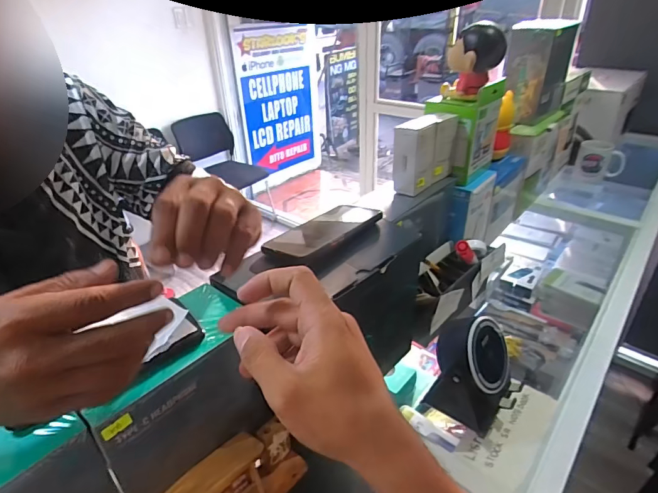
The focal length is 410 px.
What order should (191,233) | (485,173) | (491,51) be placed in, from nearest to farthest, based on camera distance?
(191,233) → (491,51) → (485,173)

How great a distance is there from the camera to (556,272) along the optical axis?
1172 millimetres

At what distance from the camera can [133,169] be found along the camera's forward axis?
586mm

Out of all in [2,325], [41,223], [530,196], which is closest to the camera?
[2,325]

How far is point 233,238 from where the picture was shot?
0.33 metres

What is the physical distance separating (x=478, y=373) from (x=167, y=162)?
1.664 feet

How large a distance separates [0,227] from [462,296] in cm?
63.3

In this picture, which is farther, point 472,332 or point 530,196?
point 530,196

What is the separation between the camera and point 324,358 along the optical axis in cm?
25.4

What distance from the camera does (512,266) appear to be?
1177 mm

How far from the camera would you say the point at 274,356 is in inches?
10.22

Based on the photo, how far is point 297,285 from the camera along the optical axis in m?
0.29

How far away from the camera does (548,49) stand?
938 millimetres

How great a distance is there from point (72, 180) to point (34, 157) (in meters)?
0.05

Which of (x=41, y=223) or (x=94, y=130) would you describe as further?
(x=94, y=130)

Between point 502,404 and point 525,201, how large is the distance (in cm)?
69.8

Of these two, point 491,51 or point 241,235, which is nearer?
point 241,235

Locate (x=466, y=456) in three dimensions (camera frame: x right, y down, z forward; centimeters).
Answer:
(16.6, 25.5, 49.9)

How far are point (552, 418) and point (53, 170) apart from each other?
713 mm

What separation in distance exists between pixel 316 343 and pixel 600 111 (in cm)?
157.0

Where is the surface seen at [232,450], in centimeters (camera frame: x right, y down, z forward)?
(-9.5, 20.1, 40.6)

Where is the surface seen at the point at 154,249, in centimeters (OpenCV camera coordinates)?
(-12.6, 0.2, 29.8)

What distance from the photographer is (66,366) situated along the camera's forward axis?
240 millimetres
